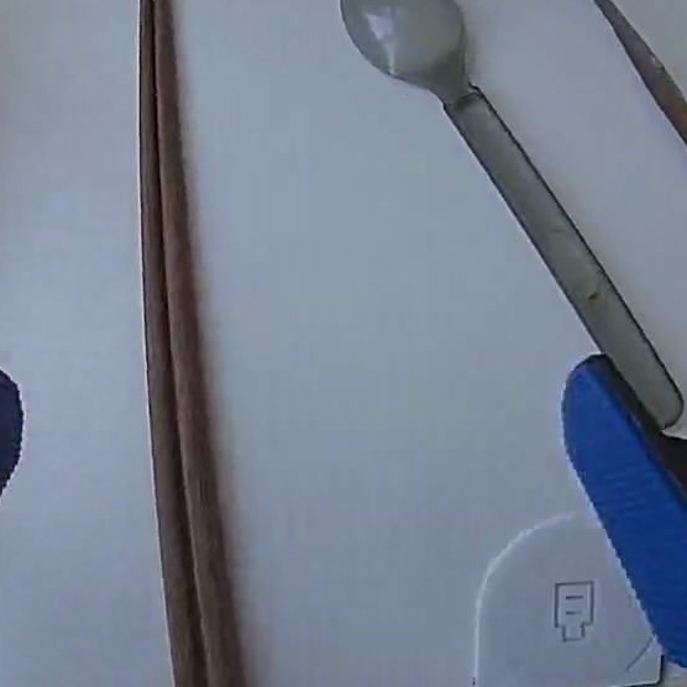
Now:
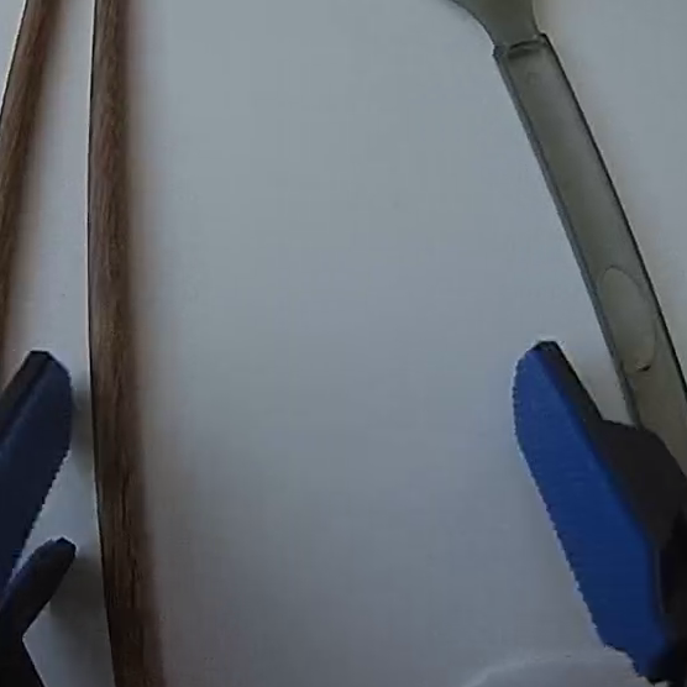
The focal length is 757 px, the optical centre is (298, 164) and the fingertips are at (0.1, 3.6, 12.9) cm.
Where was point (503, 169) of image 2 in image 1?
[465, 190]
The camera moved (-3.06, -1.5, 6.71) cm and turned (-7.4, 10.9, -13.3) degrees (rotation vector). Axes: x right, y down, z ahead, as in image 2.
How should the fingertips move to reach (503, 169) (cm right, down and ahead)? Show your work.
In image 1: (465, 190)
Lens distortion: small
Without the rotation = (465, 190) rotated by (7.4, -10.9, 13.3) degrees = (321, 114)
Shift in x = 321 - 503 = -182 px
Pixels from centre = 321 - 298 = 23 px
Depth = (focal length * move right - pixels from centre * move ahead) / shift = (757 * (-3.06) - 23 * 6.71) / (-182) = (-2316.42 - 154.33) / (-182) = -2470.75 / (-182) = 13.6 cm
Right of the camera = (x - centre x) * depth / focal length = (503 - 298) * 13.6 / 757 = 3.7 cm
Down from the camera = (y - centre y) * depth / focal length = (169 - 164) * 13.6 / 757 = 0.1 cm
Offset = (right, down, depth) - fingertips = (3.7, 0.1, 13.6) - (0.1, 3.6, 12.9) = (3.6, -3.5, 0.7) cm
Between the fingers? no
